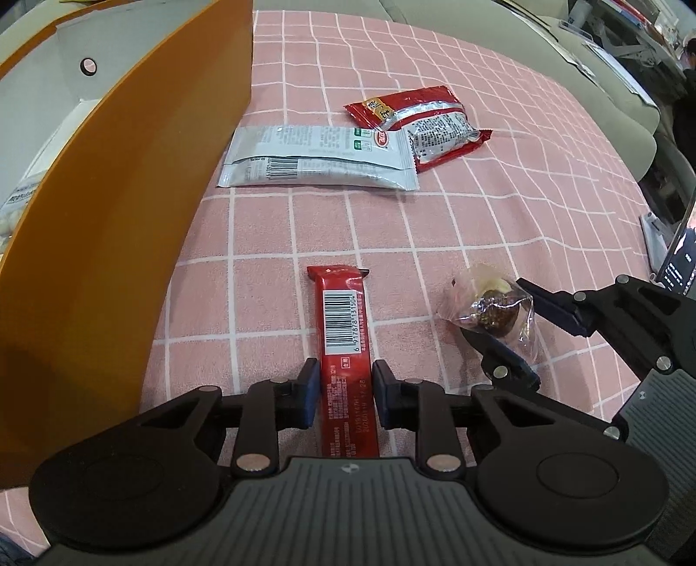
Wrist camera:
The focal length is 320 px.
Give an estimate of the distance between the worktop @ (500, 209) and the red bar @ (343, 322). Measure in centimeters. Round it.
I get 18 cm.
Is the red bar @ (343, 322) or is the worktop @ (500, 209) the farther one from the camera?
The worktop is deeper.
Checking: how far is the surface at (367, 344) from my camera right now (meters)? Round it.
It's 0.16 m away.
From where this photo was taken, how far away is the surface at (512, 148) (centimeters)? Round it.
About 29 cm.
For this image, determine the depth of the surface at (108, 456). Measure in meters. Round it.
Estimated at 0.05 m.
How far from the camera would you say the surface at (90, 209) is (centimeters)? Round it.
8 cm, roughly.
